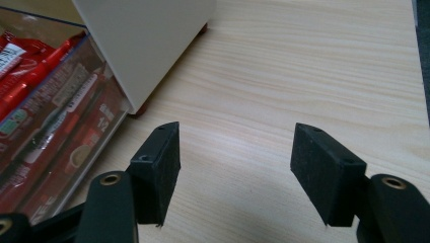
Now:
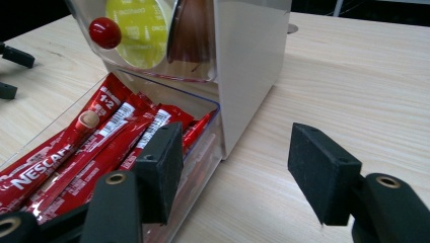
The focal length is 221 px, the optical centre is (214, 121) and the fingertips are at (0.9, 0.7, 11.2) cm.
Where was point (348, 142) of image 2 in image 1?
[290, 84]
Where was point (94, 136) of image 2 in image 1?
out of view
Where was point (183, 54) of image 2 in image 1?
out of view
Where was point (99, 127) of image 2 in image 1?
out of view
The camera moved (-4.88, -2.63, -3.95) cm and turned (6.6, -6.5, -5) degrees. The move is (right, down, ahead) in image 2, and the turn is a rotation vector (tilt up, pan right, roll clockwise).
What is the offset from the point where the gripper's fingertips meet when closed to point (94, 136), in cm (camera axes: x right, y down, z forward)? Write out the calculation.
Same point in image 1: out of view, so can't triangulate
Depth ≈ 17.2 cm
Right of the camera = (x - centre x) × depth / focal length = (94 - 214) × 17.2 / 221 = -9.3 cm
Down from the camera = (y - centre y) × depth / focal length = (136 - 121) × 17.2 / 221 = 1.2 cm
Offset = (right, down, depth) - fingertips = (-9.3, 1.2, 17.2) - (0.9, 0.7, 11.2) = (-10.2, 0.5, 6.0) cm
Between the fingers? no
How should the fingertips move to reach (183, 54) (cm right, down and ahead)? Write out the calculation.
Same point in image 1: out of view, so can't triangulate
Depth ≈ 13.5 cm
Right of the camera = (x - centre x) × depth / focal length = (183 - 214) × 13.5 / 221 = -1.9 cm
Down from the camera = (y - centre y) × depth / focal length = (54 - 121) × 13.5 / 221 = -4.1 cm
Offset = (right, down, depth) - fingertips = (-1.9, -4.1, 13.5) - (0.9, 0.7, 11.2) = (-2.8, -4.8, 2.3) cm
Between the fingers? no
